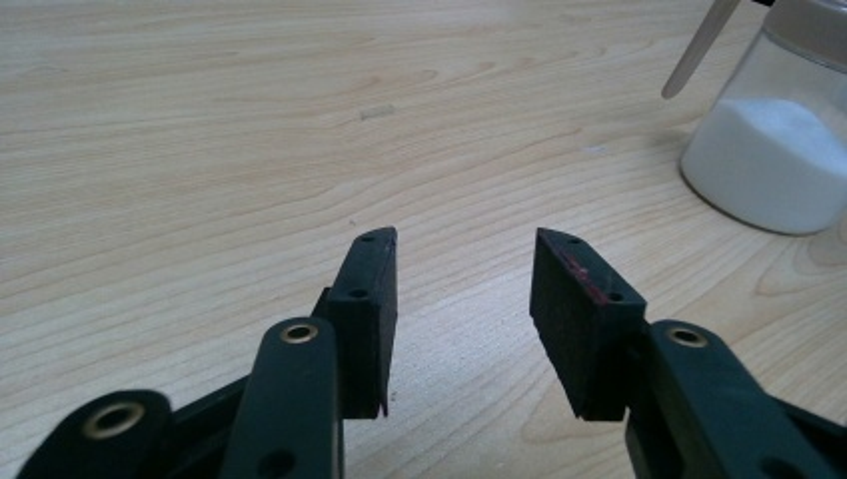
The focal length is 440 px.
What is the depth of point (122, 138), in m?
0.206
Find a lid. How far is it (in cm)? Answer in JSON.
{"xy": [804, 22], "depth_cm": 17.4}
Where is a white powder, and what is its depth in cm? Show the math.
Position in the image: (766, 154)
Endpoints: (745, 221), (802, 106)
Apparent span = sqrt((802 - 745)**2 + (221 - 106)**2) = 128 px
True span ~ 5.6 cm
Distance = focal length * true span / apparent span = 440 * 5.6 / 128 = 19.2 cm
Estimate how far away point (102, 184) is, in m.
0.183
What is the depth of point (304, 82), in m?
0.263
